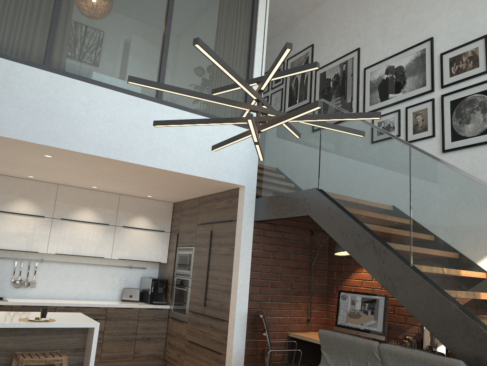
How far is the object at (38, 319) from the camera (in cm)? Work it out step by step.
Edges: (27, 318), (52, 319)
True size ≈ 22.0 cm
Apparent size = √((52 - 27)² + (319 - 318)²) = 25 px
Focal length ≈ 420 px
Distance = focal length × true size / apparent size = 420 × 22.0 / 25 = 369.6 cm
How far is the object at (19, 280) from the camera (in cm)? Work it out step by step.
Edges: (23, 261), (23, 287)
True size ≈ 34.9 cm
Apparent size = 287 - 261 = 26 px
Distance = focal length × true size / apparent size = 420 × 34.9 / 26 = 563.8 cm
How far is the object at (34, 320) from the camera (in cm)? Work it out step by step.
Edges: (18, 320), (55, 320)
True size ≈ 32.8 cm
Apparent size = 55 - 18 = 37 px
Distance = focal length × true size / apparent size = 420 × 32.8 / 37 = 372.3 cm
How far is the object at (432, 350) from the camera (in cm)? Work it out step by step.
Edges: (423, 348), (445, 356)
True size ≈ 21.8 cm
Apparent size = √((445 - 423)² + (356 - 348)²) = 23 px
Distance = focal length × true size / apparent size = 420 × 21.8 / 23 = 398.1 cm
